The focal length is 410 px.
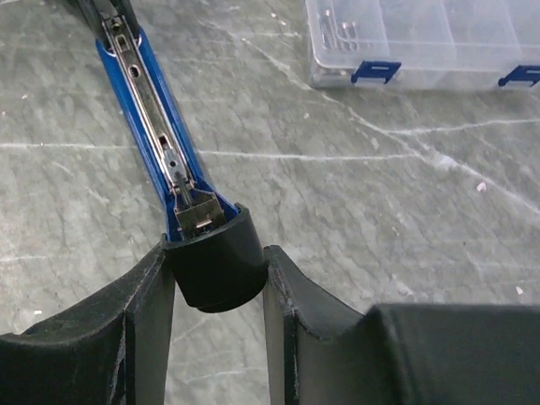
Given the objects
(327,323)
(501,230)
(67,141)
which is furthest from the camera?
(501,230)

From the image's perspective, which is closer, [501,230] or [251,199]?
[251,199]

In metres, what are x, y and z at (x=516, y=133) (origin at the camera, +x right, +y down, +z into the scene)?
(0.194, -0.055, 0.336)

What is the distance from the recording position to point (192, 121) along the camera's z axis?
0.285 m

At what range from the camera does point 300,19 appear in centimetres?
33.2

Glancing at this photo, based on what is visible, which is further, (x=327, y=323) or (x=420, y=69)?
(x=420, y=69)

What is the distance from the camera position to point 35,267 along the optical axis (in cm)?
23.4

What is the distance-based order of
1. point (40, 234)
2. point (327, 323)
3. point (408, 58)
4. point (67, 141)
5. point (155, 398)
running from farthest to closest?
point (408, 58)
point (67, 141)
point (40, 234)
point (155, 398)
point (327, 323)

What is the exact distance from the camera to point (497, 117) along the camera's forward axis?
0.337 m

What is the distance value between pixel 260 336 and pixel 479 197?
19.1 cm

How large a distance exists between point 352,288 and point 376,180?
81 millimetres

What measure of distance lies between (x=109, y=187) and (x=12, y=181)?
2.39 inches

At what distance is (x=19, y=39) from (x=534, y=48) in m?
0.372

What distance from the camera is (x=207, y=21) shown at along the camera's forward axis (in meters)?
0.314

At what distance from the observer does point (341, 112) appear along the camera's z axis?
0.311 metres

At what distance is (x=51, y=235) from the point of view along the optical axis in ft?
0.792

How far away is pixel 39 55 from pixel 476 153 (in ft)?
1.092

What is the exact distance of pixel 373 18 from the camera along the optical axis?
0.291 metres

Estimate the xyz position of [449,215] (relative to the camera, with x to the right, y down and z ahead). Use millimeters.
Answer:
(127, 9, 301)

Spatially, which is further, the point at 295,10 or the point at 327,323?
the point at 295,10

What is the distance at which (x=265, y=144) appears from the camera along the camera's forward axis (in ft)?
0.952

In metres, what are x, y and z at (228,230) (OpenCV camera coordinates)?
(-0.013, 0.009, 0.127)

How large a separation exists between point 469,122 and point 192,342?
26.6cm
